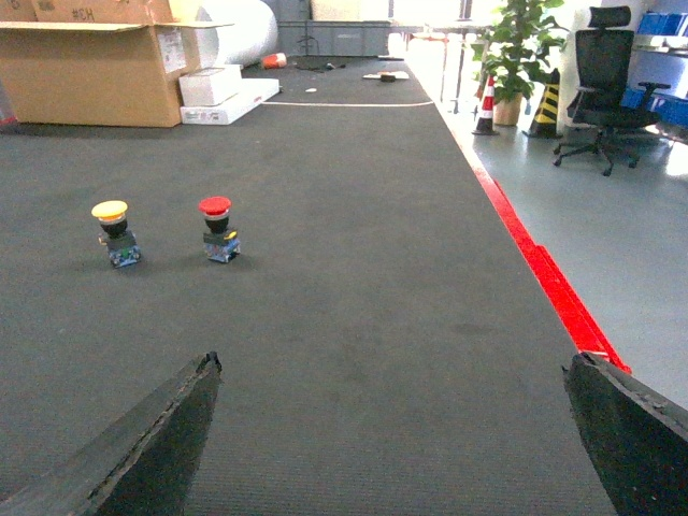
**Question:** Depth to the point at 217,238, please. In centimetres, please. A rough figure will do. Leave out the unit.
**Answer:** 54

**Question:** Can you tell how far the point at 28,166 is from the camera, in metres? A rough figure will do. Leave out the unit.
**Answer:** 0.91

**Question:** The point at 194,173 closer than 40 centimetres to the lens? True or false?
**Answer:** False

